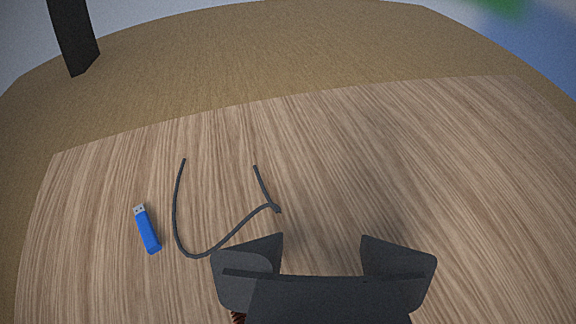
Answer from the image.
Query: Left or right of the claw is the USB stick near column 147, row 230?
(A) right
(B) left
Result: B
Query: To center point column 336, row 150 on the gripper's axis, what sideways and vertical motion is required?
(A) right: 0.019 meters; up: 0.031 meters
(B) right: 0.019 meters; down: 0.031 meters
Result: A
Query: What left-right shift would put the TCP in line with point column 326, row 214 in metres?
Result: Right: 0.006 meters.
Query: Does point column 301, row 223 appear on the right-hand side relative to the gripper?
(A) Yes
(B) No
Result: B
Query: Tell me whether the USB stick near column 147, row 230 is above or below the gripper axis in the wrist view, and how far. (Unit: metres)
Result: Down: 0.015 meters.
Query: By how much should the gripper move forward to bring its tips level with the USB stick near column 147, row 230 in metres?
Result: 0.019 meters.
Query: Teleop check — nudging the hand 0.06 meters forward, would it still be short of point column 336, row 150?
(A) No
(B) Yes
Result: B
